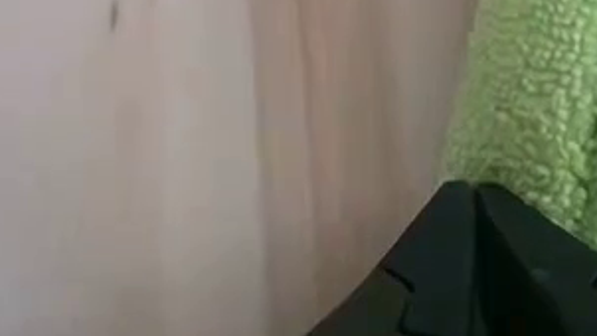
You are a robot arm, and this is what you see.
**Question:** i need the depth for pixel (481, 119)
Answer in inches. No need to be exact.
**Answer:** 4in

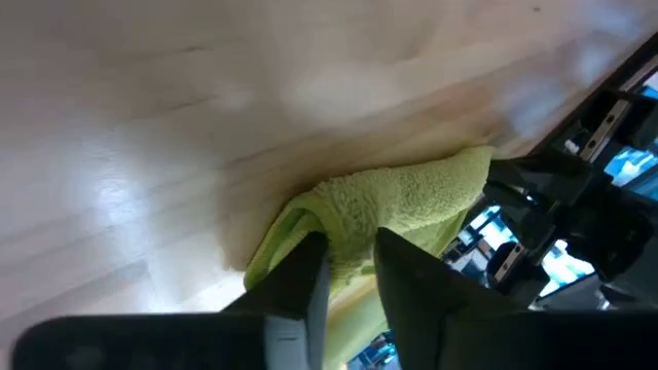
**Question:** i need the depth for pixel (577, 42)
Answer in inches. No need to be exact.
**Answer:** 8in

